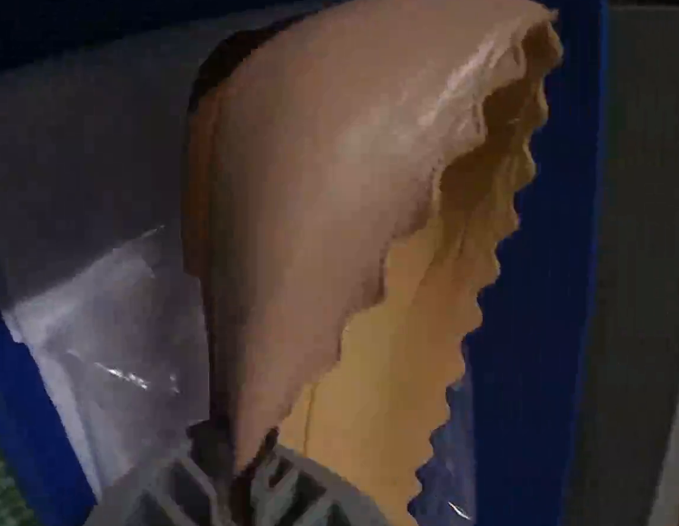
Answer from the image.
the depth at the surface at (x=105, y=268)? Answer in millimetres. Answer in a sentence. From the lens, the surface at (x=105, y=268) is about 160 mm away.
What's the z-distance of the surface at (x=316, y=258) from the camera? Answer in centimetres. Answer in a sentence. The distance between the lens and the surface at (x=316, y=258) is 10.0 cm.
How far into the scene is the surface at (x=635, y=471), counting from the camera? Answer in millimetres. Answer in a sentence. Seen from the camera, the surface at (x=635, y=471) lies at a depth of 212 mm.
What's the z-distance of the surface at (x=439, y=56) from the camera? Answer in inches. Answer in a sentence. Along the camera's viewing axis, the surface at (x=439, y=56) is 4.4 in out.
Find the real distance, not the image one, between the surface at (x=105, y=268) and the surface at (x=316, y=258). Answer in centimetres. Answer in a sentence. The Euclidean distance from the surface at (x=105, y=268) to the surface at (x=316, y=258) measures 8.7 cm.
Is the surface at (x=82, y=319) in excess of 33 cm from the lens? No
